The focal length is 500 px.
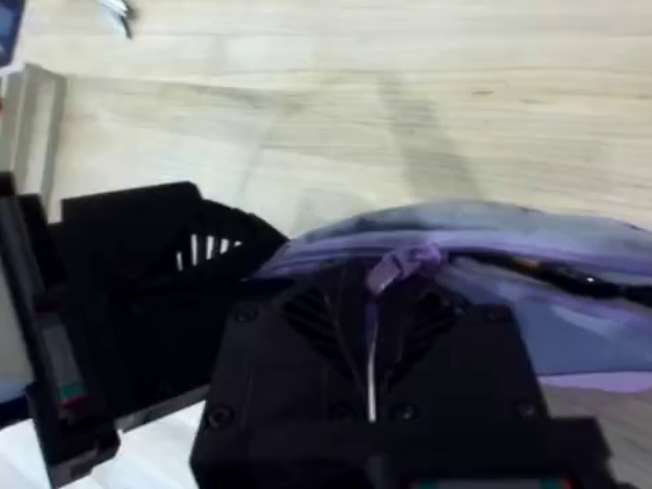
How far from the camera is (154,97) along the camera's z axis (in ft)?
1.603

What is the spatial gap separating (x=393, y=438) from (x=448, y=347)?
0.039m

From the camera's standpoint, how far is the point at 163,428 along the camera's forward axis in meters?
0.424

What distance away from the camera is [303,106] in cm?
38.0

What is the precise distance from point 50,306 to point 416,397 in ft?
0.387

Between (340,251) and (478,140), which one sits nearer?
(340,251)

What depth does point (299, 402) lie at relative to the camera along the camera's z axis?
0.389 ft

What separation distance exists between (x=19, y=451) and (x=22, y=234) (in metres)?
0.478

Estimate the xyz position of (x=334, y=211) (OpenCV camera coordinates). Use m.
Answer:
(0.007, -0.024, 0.352)

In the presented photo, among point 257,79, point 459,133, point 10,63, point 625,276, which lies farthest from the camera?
point 10,63

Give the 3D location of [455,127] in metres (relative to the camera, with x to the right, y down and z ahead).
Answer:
(0.082, -0.074, 0.306)

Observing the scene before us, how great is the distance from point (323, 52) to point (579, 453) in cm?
34.1

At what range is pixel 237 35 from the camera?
43.3 centimetres

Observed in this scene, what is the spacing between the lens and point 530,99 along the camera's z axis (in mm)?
281

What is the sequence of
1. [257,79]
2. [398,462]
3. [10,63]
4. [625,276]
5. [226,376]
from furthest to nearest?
[10,63] > [257,79] > [625,276] > [226,376] > [398,462]

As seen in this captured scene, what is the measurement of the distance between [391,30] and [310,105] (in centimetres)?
8.0

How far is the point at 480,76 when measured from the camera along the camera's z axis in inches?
11.85

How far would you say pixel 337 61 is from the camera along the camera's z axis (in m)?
0.366

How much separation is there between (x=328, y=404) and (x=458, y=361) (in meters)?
0.036

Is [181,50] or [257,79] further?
[181,50]

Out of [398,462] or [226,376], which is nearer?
[398,462]

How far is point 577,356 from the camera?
0.198 m

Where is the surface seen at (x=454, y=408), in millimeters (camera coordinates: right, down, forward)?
(30, 38, 115)
